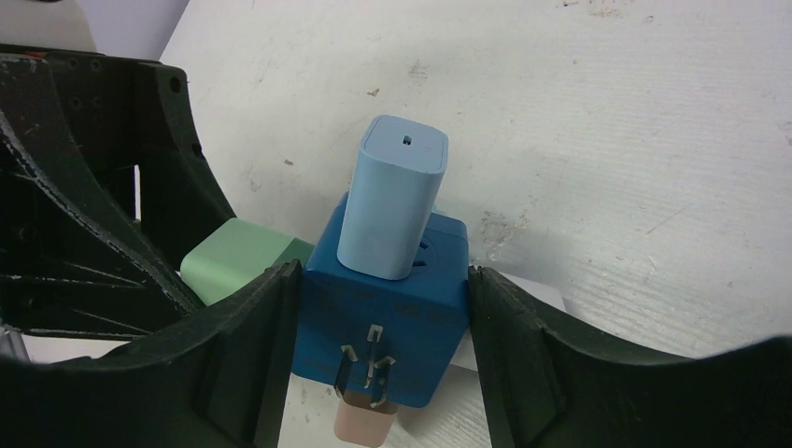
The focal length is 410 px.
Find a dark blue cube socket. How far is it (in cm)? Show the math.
Pixel: (350, 301)
Edges: (302, 278), (468, 322)
Apparent size = sqrt((468 - 302)^2 + (322 - 278)^2) = 172 px
Real size ≈ 5.7 cm
Depth = focal length * real size / apparent size = 410 * 5.7 / 172 = 13.6 cm
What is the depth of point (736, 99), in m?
0.18
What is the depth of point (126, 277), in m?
0.15
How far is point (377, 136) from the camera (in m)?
0.13
